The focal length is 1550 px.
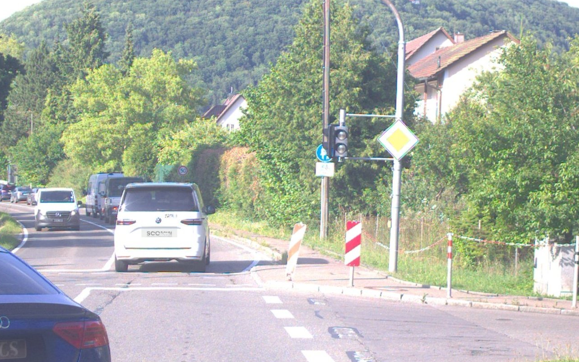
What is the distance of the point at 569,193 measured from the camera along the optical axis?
27110 millimetres

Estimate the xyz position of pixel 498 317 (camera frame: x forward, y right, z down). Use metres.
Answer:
(22.65, 3.05, 1.98)

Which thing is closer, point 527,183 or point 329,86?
point 527,183

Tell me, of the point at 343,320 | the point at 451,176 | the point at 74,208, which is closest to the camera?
the point at 343,320

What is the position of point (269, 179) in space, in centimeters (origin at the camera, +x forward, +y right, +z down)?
(6788, -88, -7)

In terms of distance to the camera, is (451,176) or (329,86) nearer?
(451,176)

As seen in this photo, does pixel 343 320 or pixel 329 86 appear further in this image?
pixel 329 86

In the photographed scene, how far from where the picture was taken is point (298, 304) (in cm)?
2323

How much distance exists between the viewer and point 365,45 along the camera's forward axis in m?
53.0

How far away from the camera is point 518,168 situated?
2767 cm

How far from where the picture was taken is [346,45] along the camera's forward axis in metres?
53.2

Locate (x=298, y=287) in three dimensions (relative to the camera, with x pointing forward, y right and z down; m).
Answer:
(27.07, 0.15, 1.85)

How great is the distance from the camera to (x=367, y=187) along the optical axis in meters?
52.7

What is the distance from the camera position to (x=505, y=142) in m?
27.7

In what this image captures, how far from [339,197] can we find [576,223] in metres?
24.4

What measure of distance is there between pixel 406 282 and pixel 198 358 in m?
13.0

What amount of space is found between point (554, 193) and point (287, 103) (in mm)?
27749

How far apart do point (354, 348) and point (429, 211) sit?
27.6m

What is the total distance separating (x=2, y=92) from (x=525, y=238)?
157 ft

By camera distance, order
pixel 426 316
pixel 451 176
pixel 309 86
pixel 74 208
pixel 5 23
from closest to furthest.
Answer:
1. pixel 426 316
2. pixel 451 176
3. pixel 309 86
4. pixel 74 208
5. pixel 5 23

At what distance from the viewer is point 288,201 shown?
59.0m

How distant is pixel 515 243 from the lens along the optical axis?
29052 mm

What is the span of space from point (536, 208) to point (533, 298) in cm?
212
